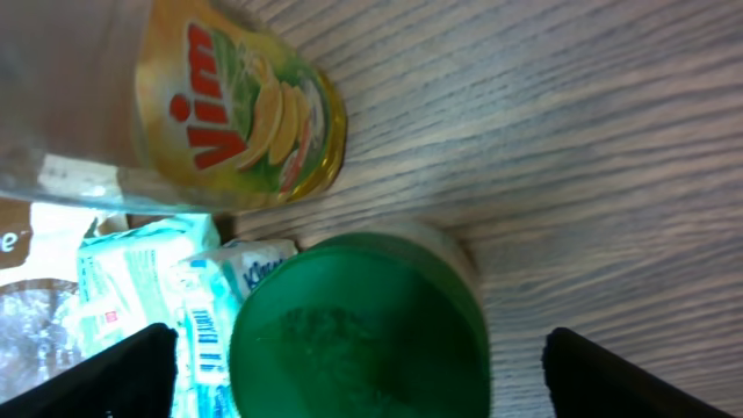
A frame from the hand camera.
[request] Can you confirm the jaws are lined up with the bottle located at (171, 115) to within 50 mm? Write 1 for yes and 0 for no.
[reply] 0
